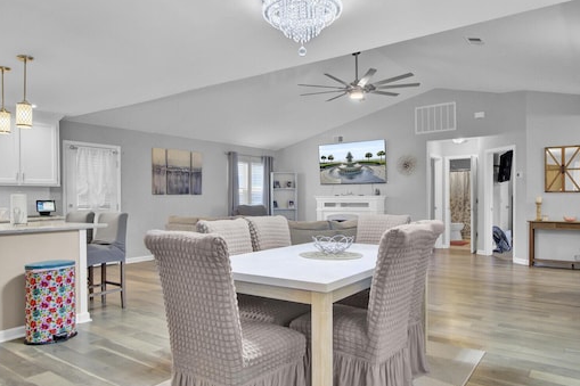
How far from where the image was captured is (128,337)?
130 inches

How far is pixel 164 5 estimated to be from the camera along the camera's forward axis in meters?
2.78

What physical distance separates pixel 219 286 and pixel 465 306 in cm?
336

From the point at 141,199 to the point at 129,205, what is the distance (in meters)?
0.26

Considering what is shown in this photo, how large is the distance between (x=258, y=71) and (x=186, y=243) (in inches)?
117

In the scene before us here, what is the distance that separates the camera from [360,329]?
6.64 feet

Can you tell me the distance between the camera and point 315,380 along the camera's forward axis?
5.93ft

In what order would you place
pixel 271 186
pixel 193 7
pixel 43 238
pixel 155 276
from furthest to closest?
pixel 271 186
pixel 155 276
pixel 43 238
pixel 193 7

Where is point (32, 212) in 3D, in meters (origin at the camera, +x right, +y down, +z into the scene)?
(-3.57, 0.27, 5.86)

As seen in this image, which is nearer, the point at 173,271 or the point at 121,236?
the point at 173,271

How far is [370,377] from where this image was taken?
1.94 m

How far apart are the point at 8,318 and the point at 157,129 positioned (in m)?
4.80

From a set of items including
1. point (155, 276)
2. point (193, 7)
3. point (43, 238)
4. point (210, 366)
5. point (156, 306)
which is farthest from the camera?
point (155, 276)

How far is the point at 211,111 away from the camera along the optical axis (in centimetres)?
755

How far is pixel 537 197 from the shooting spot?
6.86 m

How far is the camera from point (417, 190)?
8918mm

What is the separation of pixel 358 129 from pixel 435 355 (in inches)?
285

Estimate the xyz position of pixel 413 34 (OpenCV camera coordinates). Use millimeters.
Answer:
(935, -1206, 3415)

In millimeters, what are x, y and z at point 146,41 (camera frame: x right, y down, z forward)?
(-1128, -1186, 3406)

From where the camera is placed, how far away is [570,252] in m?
6.61

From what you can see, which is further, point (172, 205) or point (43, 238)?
point (172, 205)

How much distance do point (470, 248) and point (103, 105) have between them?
24.3ft

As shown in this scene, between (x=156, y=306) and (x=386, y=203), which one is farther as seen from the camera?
(x=386, y=203)
